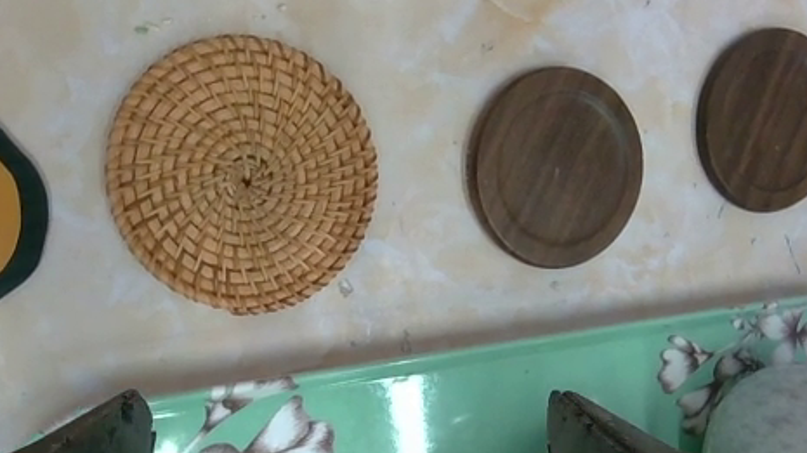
How far is the woven rattan coaster located at (242, 176) from me, looking through this camera?
[a] 106.2 centimeters
[b] 53.3 centimeters
[c] 26.8 centimeters
[d] 13.4 centimeters
=> [c] 26.8 centimeters
Could you tell me the width of the woven rattan coaster located at (242, 176)?
[a] 4.9 centimeters
[b] 1.1 centimeters
[c] 10.6 centimeters
[d] 2.3 centimeters
=> [c] 10.6 centimeters
What distance is the dark brown wooden coaster located at (771, 98) from the camera at?
[a] 66.0 centimeters
[b] 129.8 centimeters
[c] 33.6 centimeters
=> [c] 33.6 centimeters
